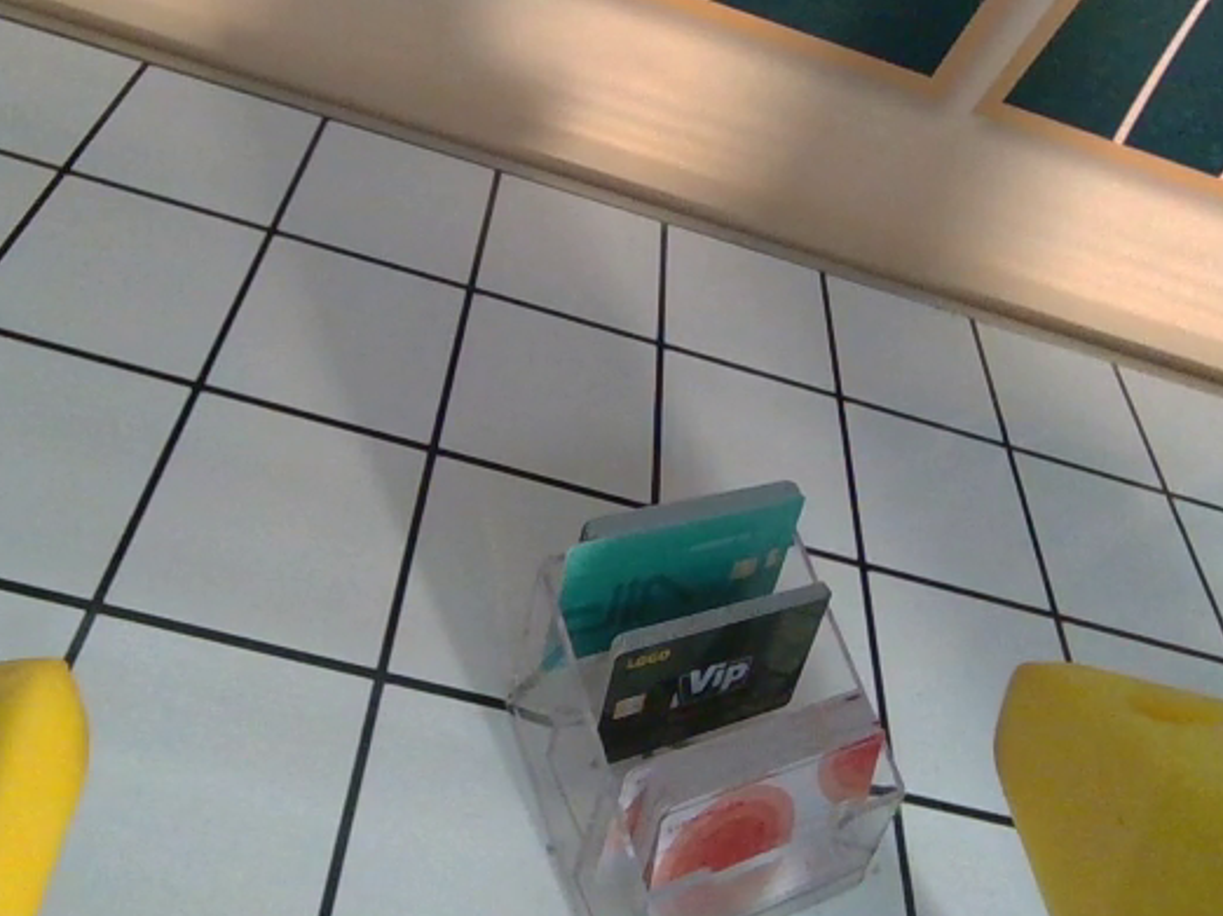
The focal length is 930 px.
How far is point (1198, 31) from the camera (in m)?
0.462
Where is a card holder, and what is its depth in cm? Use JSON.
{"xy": [746, 823], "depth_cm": 27.8}
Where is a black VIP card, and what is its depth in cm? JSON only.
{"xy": [694, 675], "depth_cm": 30.2}
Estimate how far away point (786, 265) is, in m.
0.540
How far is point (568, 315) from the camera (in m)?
0.464
